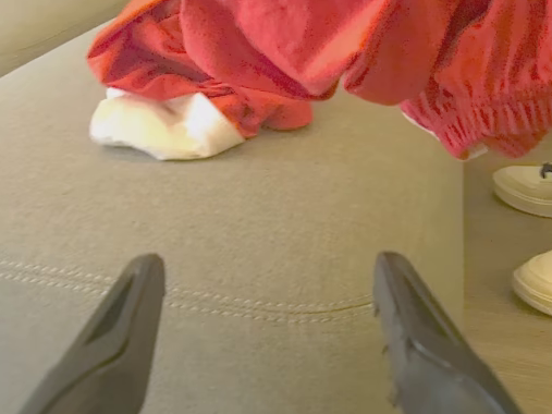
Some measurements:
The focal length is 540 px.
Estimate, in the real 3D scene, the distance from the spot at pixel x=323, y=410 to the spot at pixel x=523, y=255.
Approximately 676 mm.
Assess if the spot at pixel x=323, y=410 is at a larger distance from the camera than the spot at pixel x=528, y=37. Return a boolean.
true
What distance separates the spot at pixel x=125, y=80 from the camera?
Approximately 413 mm.
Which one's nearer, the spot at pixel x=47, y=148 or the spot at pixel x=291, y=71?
The spot at pixel x=291, y=71, by the look of it.
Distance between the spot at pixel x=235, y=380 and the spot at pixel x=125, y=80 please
roughly 240 mm
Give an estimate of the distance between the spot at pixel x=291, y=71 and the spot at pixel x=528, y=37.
Estimated: 82 mm.
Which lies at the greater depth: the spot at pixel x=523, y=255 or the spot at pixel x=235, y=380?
The spot at pixel x=523, y=255, it's more distant.
